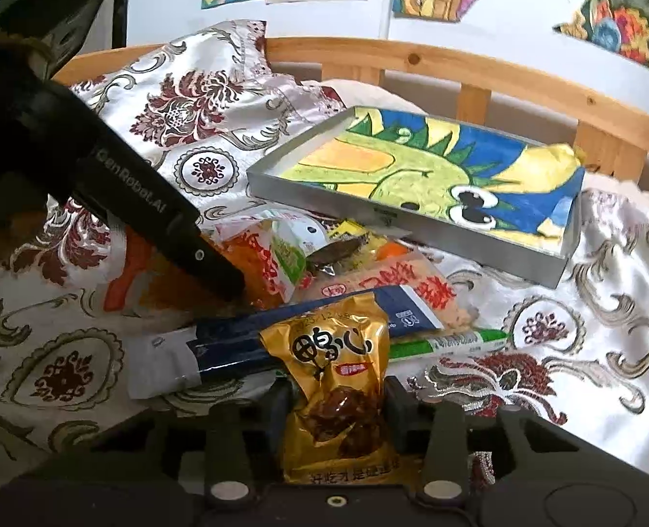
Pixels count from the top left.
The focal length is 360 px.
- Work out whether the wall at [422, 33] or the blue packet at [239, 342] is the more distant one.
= wall
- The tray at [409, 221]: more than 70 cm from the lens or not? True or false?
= False.
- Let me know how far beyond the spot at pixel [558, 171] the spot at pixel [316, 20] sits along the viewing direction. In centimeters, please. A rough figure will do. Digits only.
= 25
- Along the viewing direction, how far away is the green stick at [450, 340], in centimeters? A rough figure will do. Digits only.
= 19
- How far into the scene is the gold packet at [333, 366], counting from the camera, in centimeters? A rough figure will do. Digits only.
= 13
